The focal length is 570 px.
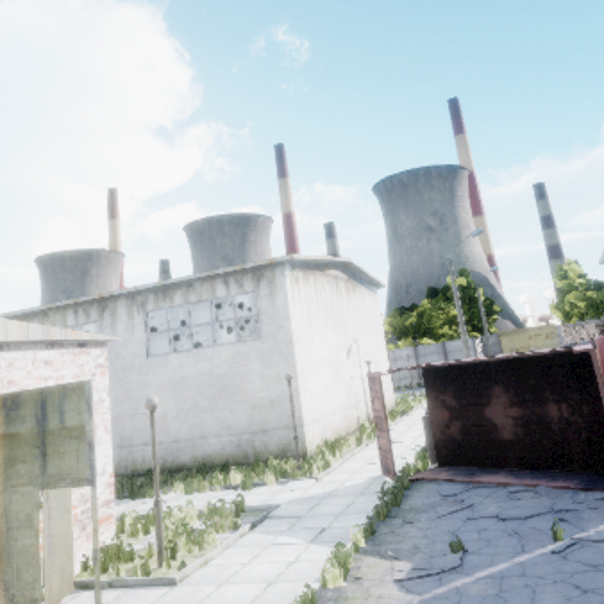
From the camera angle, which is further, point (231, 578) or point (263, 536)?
point (263, 536)

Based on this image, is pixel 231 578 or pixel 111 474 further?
pixel 111 474

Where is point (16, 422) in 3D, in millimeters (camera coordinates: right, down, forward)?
(-5316, 2159, 11543)

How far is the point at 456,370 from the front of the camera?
56.9 feet

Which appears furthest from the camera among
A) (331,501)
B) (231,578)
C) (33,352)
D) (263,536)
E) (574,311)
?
(574,311)

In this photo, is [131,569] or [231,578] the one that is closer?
[231,578]

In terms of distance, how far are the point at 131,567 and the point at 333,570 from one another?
17.5 feet

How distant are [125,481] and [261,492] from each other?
28.0 ft

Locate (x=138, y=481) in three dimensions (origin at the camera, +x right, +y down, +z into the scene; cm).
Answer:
(-662, 713, 2529)

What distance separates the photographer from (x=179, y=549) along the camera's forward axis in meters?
14.3

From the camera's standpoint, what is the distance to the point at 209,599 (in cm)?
1091

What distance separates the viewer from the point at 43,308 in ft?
92.7

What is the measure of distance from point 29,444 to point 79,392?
58.8 inches

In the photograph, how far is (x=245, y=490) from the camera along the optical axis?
19801 mm

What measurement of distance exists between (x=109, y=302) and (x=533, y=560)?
2193cm

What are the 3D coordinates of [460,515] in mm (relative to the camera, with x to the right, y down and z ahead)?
(3522, 4585, 13230)

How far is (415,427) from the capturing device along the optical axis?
28.1m

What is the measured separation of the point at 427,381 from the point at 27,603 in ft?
37.9

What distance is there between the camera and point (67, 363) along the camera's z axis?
1406 centimetres

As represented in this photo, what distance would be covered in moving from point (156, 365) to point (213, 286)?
432 cm

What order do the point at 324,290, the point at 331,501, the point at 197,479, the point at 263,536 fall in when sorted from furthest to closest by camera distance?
the point at 324,290
the point at 197,479
the point at 331,501
the point at 263,536

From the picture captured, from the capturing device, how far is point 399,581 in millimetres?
10113

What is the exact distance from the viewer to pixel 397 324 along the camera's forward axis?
5915 cm
